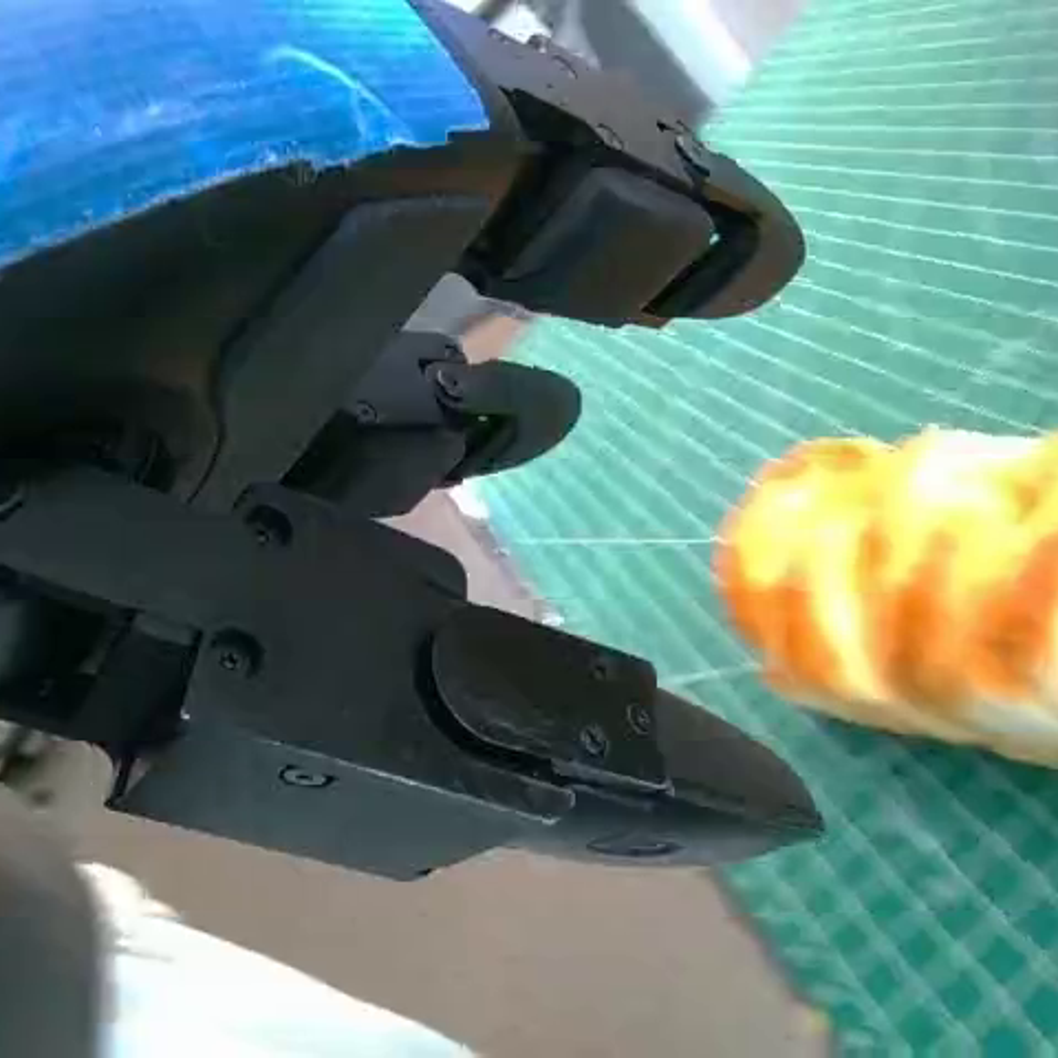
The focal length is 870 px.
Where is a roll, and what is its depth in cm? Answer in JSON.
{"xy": [948, 583], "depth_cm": 14.7}
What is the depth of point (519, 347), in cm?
45.1
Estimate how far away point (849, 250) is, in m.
0.291
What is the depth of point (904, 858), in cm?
17.1
